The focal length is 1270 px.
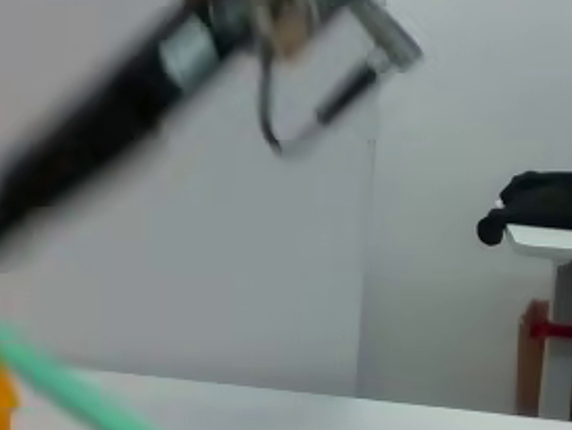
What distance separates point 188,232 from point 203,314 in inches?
2.16

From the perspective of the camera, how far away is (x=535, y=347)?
2.65m

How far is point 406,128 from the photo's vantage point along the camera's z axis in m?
2.79

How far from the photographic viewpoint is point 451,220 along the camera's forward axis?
9.216 ft

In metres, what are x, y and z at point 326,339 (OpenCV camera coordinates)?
(0.027, 0.081, 0.828)

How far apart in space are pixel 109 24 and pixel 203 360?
228 millimetres

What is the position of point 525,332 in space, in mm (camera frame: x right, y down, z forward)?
(502, 250, 2710)

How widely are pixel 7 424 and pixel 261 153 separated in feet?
1.11

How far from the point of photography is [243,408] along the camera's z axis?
0.76 meters

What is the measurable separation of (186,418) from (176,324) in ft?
0.37

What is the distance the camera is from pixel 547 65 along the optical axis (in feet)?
8.98

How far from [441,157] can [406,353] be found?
1.471ft

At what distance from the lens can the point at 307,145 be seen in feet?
2.66

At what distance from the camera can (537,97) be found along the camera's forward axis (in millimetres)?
2749

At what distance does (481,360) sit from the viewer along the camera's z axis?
2.85 meters

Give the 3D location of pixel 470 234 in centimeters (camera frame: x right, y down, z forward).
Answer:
(40.3, 4.4, 280.8)

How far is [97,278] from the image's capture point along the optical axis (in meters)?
0.84

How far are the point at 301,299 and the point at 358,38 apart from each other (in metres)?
0.17
